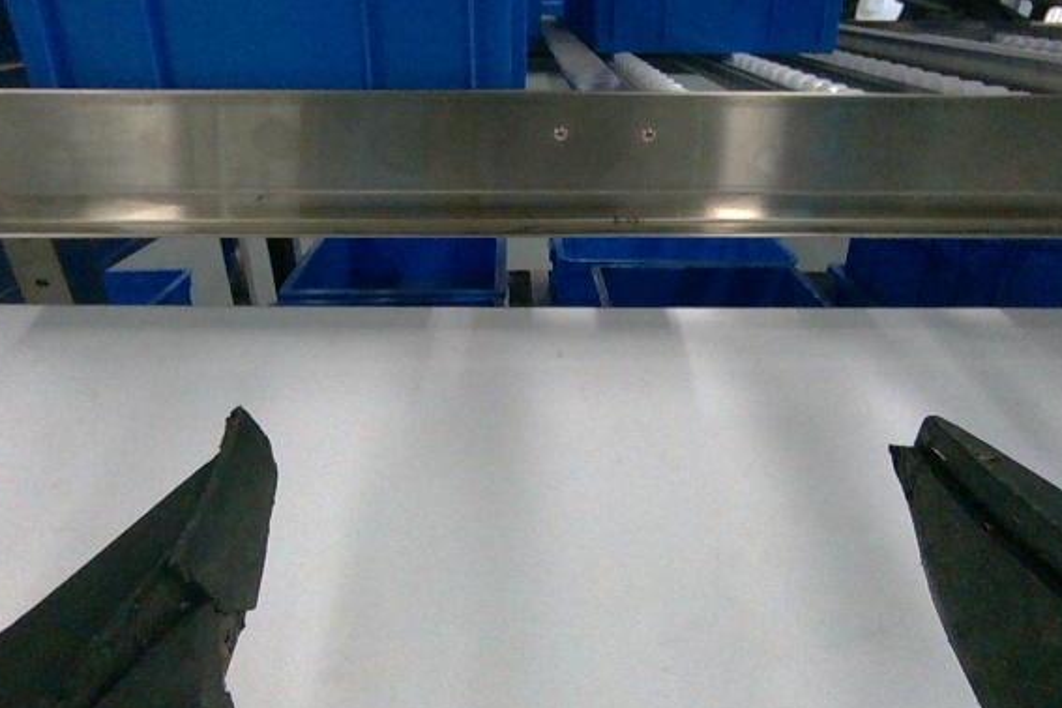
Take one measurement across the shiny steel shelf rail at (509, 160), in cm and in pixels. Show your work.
Physical span ~ 9.8 cm
Endpoints: (509, 91), (509, 232)
Span in the image = 232 - 91 = 141 px
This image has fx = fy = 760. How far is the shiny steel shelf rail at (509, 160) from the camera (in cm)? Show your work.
Depth = focal length * physical span / span in the image = 760 * 9.8 / 141 = 52.8 cm
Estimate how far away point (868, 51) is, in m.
1.032
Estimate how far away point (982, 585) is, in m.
0.090
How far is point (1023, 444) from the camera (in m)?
0.475
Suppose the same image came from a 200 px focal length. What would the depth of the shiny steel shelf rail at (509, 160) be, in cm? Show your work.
Depth = focal length * physical span / span in the image = 200 * 9.8 / 141 = 13.9 cm
